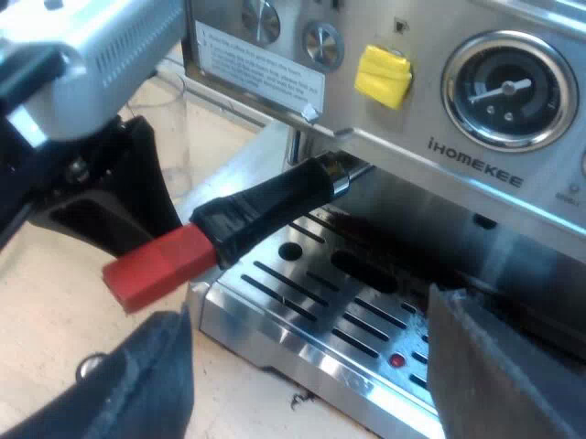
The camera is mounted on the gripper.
Input: Camera-to-espresso machine at (x=430, y=101) range? Answer in mm. Format: JSON
Output: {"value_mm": 217}
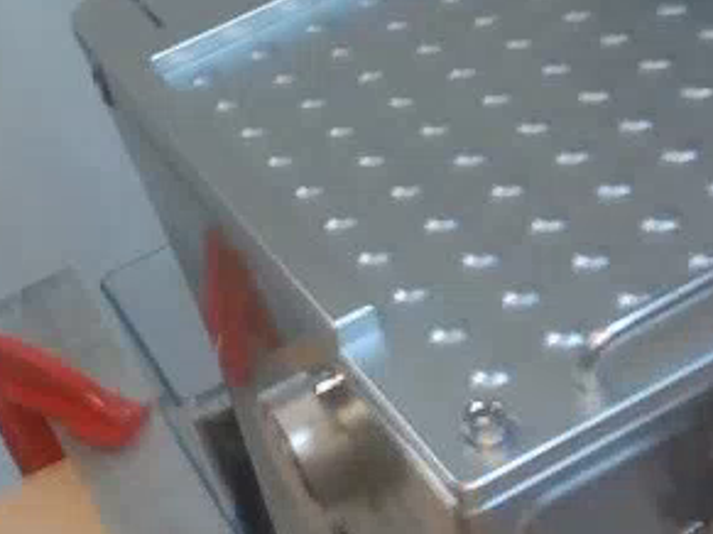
Input: Camera-to-red clamp at (x=45, y=400) range? Answer in mm. Format: JSON
Output: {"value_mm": 769}
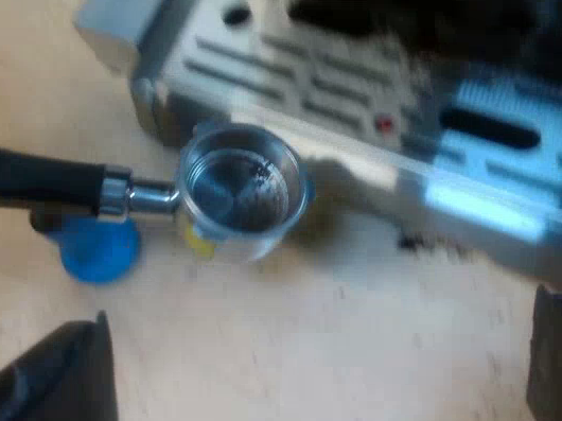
Input: Camera-to-blue tamper at (x=98, y=251) range? Answer in mm. Format: JSON
Output: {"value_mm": 405}
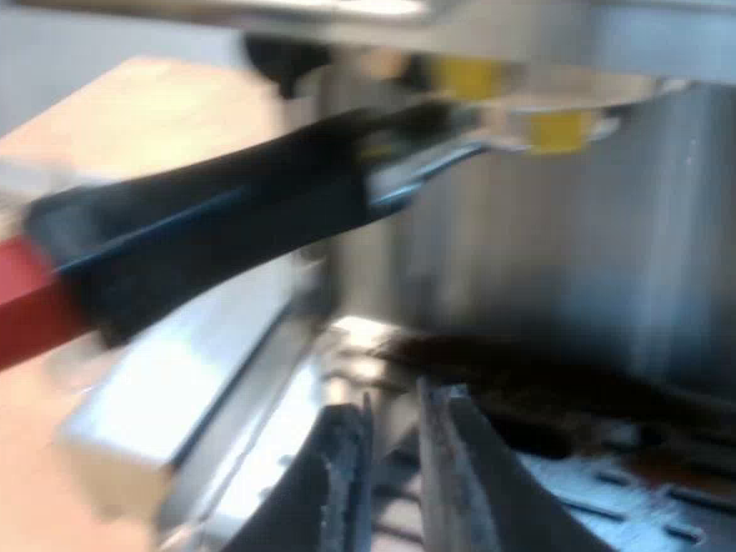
Input: Camera-to-spot at (x=696, y=370) range? Answer in mm. Format: JSON
Output: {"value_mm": 295}
